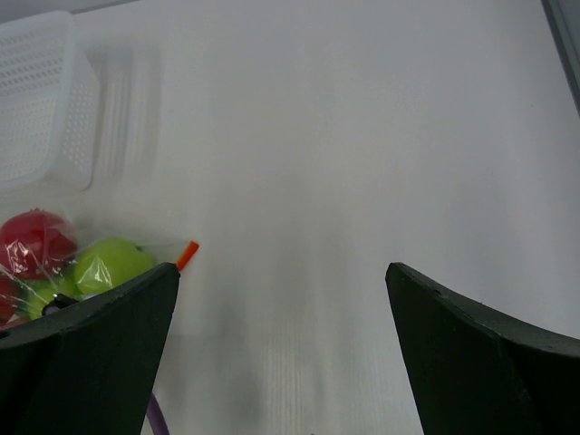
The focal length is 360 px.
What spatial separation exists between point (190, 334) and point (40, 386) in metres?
0.364

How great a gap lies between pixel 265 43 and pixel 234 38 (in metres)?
0.054

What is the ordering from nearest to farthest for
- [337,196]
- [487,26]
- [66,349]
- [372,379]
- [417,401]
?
[66,349] → [417,401] → [372,379] → [337,196] → [487,26]

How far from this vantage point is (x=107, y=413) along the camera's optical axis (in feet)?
0.302

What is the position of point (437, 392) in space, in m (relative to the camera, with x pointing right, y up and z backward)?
(0.042, -0.049, -0.101)

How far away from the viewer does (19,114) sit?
0.576 meters

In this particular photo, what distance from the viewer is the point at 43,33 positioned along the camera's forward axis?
0.505 metres

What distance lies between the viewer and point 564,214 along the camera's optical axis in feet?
1.207

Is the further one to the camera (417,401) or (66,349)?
(417,401)

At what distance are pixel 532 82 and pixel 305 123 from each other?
275mm

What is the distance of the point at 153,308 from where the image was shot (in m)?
0.122

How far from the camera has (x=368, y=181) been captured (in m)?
0.423

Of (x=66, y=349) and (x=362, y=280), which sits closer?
(x=66, y=349)

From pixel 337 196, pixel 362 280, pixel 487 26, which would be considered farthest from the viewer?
pixel 487 26

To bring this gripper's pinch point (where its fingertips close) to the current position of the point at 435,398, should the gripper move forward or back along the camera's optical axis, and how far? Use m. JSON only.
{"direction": "back", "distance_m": 0.047}

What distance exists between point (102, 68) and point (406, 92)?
48.0 cm

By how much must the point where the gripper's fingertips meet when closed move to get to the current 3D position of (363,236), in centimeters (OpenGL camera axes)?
(8.8, 0.3, -25.5)

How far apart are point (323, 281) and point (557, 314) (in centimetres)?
23.1

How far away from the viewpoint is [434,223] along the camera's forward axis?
0.392m

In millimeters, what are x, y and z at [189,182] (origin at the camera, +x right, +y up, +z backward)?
(-133, 51, -474)

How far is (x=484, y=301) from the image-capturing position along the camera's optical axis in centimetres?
35.8

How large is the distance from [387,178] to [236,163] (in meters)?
0.194

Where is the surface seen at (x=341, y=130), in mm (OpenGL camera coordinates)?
(65, 115, -451)

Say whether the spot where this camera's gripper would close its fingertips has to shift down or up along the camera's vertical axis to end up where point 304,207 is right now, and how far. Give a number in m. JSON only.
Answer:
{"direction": "up", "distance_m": 0.035}

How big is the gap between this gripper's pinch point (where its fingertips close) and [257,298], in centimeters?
26.9

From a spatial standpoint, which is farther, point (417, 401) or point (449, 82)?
point (449, 82)

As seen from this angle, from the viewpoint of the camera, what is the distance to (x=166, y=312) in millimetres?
136
